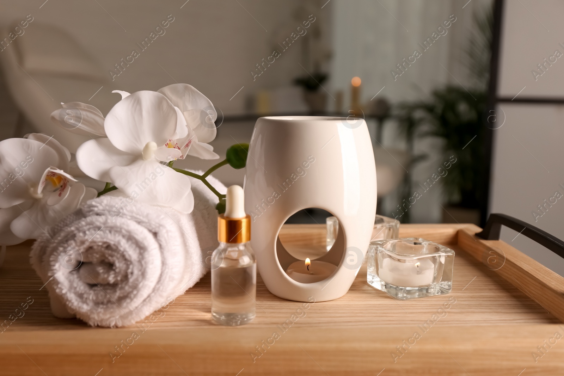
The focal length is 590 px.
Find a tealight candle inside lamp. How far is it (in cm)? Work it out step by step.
Location: (310, 270)
Edges: (286, 272), (336, 269)
Apparent span = sqrt((336 - 286)**2 + (272 - 269)**2) = 50 px
Actual span ~ 3.8 cm
Distance = focal length * actual span / apparent span = 590 * 3.8 / 50 = 44.8 cm
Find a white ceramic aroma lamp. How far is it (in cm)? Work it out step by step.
Location: (307, 184)
Edges: (310, 116), (310, 300)
Apparent span = 300 - 116 = 184 px
Actual span ~ 12.6 cm
Distance = focal length * actual span / apparent span = 590 * 12.6 / 184 = 40.4 cm
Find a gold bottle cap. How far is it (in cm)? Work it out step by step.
Location: (234, 218)
Edges: (233, 242), (235, 185)
Apparent span = sqrt((235 - 233)**2 + (242 - 185)**2) = 57 px
Actual span ~ 3.5 cm
Distance = focal length * actual span / apparent span = 590 * 3.5 / 57 = 36.2 cm
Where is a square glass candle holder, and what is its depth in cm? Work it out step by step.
Location: (409, 267)
Edges: (368, 264), (451, 271)
Apparent span = sqrt((451 - 368)**2 + (271 - 264)**2) = 83 px
Actual span ~ 6.2 cm
Distance = focal length * actual span / apparent span = 590 * 6.2 / 83 = 44.1 cm
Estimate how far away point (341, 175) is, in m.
0.399
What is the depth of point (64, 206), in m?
0.406
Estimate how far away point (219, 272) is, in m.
0.384
